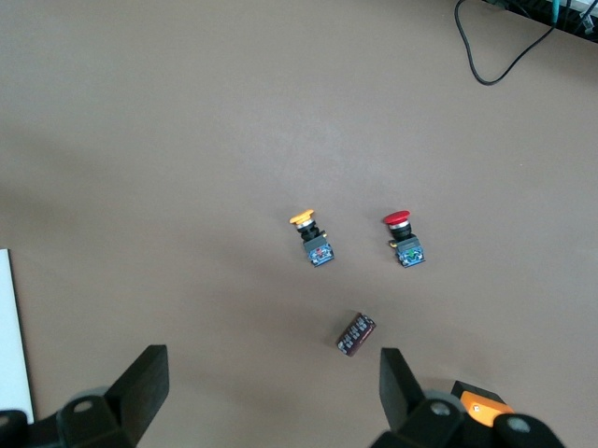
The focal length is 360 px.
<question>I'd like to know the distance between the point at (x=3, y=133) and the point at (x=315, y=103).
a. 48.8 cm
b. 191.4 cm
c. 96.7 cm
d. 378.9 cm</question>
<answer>a.</answer>
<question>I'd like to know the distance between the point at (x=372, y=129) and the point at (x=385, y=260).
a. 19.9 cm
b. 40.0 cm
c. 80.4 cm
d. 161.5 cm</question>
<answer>a.</answer>
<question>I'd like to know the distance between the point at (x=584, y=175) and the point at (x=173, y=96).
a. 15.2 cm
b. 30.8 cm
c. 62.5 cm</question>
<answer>c.</answer>
